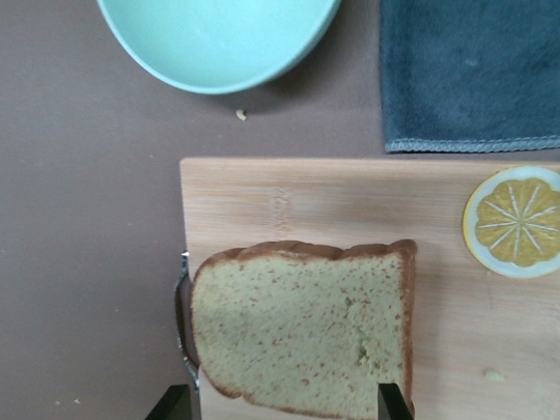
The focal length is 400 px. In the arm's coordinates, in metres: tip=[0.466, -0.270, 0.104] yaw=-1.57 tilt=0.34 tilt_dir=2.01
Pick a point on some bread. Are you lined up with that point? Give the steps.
Bread: pixel (301, 326)
Where the gripper would land: (331, 319)
Error right in the image ≈ -0.019 m
Error up in the image ≈ -0.006 m
Image right, in the arm's axes = (cos(yaw), sin(yaw)) = (cos(-1.57), sin(-1.57)) = (0.001, -1.000)
Image up, in the arm's axes = (-sin(yaw), cos(yaw)) = (1.000, 0.001)
Move = error right · image right + error up · image up = -0.019 · (0.001, -1.000) + (-0.006) · (1.000, 0.001) = (-0.006, 0.019) m
New position = tip + move = (0.466, -0.270) + (-0.006, 0.019) = (0.460, -0.251) m
Length of the move = √((-0.006)² + 0.019²) = 0.01992 m
Lined up (within 0.02 m)? 0.01992 < 0.02, so yes
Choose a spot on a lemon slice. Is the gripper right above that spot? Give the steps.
Lemon slice: pixel (527, 223)
Where the gripper would land: (331, 319)
Error right in the image ≈ 0.100 m
Error up in the image ≈ 0.060 m
Image right, in the arm's axes = (cos(yaw), sin(yaw)) = (cos(-1.57), sin(-1.57)) = (0.001, -1.000)
Image up, in the arm's axes = (-sin(yaw), cos(yaw)) = (1.000, 0.001)
Move = error right · image right + error up · image up = 0.100 · (0.001, -1.000) + 0.060 · (1.000, 0.001) = (0.060, -0.100) m
New position = tip + move = (0.466, -0.270) + (0.060, -0.100) = (0.526, -0.370) m
Length of the move = √(0.060² + (-0.100)²) = 0.117 m
Lined up (within 0.02 m)? 0.117 ≥ 0.02, so no
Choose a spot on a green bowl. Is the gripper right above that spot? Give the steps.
Green bowl: pixel (213, 47)
Where the gripper would land: (331, 319)
Error right in the image ≈ -0.073 m
Error up in the image ≈ 0.154 m
Image right, in the arm's axes = (cos(yaw), sin(yaw)) = (cos(-1.57), sin(-1.57)) = (0.001, -1.000)
Image up, in the arm's axes = (-sin(yaw), cos(yaw)) = (1.000, 0.001)
Move = error right · image right + error up · image up = -0.073 · (0.001, -1.000) + 0.154 · (1.000, 0.001) = (0.154, 0.073) m
New position = tip + move = (0.466, -0.270) + (0.154, 0.073) = (0.620, -0.197) m
Length of the move = √(0.154² + 0.073²) = 0.170 m
Lined up (within 0.02 m)? 0.170 ≥ 0.02, so no
